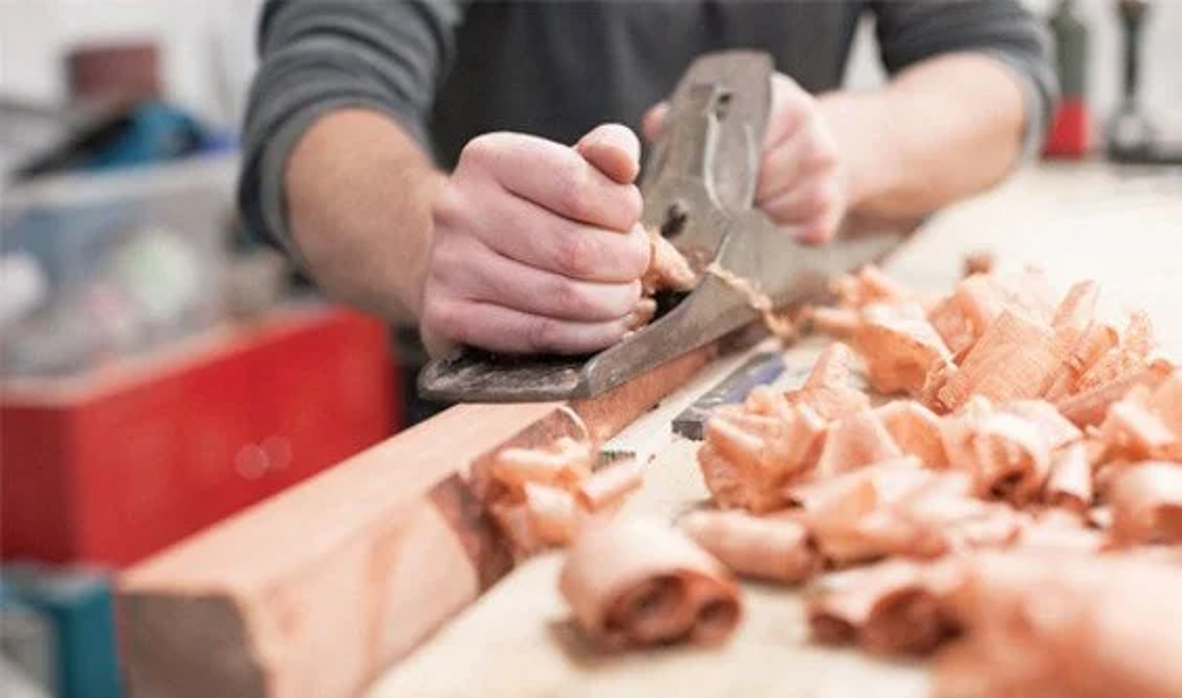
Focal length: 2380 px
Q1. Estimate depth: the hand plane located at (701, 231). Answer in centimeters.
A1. 100.2 cm

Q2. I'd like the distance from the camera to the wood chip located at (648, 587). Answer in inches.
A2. 28.2 in

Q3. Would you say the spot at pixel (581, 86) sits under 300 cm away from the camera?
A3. yes

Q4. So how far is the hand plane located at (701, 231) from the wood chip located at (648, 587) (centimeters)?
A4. 31.3 cm

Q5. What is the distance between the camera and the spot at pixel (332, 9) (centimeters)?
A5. 128.8 cm

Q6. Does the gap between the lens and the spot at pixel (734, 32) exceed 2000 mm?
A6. no

